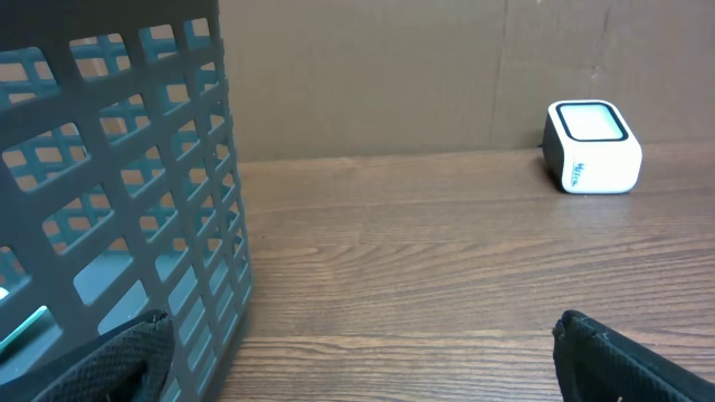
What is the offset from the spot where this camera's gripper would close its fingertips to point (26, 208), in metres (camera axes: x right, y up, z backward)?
(-0.100, 0.032, -0.014)

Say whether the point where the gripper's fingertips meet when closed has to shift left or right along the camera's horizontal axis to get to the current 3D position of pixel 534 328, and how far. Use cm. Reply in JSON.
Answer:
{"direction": "right", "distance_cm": 14.5}

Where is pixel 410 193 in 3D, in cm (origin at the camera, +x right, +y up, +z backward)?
(7.1, 1.2, -50.4)

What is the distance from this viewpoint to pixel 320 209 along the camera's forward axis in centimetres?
48.5

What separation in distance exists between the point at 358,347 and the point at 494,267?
0.162 metres

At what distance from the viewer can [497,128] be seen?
603 mm

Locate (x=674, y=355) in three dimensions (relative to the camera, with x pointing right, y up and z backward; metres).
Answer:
(0.233, -0.113, -0.265)

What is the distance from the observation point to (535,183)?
1.650 feet

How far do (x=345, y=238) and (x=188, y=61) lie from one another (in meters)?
0.271

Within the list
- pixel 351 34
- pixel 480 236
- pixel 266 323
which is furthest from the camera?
pixel 351 34

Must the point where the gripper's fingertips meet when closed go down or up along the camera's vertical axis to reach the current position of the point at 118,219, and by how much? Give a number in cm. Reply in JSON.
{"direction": "up", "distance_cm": 2.7}

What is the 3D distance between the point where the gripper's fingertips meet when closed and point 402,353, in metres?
0.210

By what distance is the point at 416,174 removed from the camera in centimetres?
55.4

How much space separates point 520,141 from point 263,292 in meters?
0.485

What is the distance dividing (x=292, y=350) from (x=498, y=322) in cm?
17.3

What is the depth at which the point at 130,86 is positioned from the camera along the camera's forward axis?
14.9 centimetres

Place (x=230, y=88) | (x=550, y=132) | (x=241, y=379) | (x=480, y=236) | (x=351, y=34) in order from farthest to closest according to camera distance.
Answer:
(x=230, y=88)
(x=351, y=34)
(x=550, y=132)
(x=480, y=236)
(x=241, y=379)

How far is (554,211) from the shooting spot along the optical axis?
0.439 meters

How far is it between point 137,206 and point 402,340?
221 millimetres

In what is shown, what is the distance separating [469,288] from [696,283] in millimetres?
201

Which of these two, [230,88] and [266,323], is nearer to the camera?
[266,323]

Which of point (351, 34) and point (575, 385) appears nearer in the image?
point (575, 385)

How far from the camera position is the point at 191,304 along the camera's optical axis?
0.208 m

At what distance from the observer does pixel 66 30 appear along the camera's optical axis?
11.7 cm

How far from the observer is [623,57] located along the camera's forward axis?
1.753 feet

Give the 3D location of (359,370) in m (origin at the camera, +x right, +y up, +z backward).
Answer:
(0.000, -0.127, -0.274)

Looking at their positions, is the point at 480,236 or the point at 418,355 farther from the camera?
the point at 480,236
